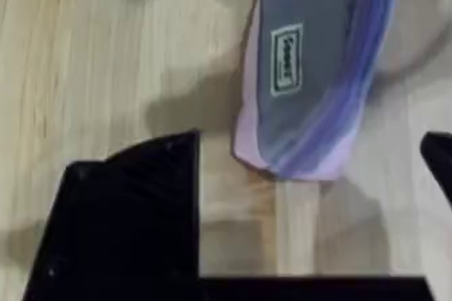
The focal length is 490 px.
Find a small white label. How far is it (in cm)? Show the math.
Location: (288, 34)
Edges: (287, 27), (287, 93)
Size in pixels = 93 - 27 = 66 px
Physical size ~ 3.8 cm
Distance = focal length * physical size / size in pixels = 490 * 3.8 / 66 = 28.2 cm
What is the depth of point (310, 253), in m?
0.30
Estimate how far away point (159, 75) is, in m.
0.32
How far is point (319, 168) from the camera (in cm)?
28.9
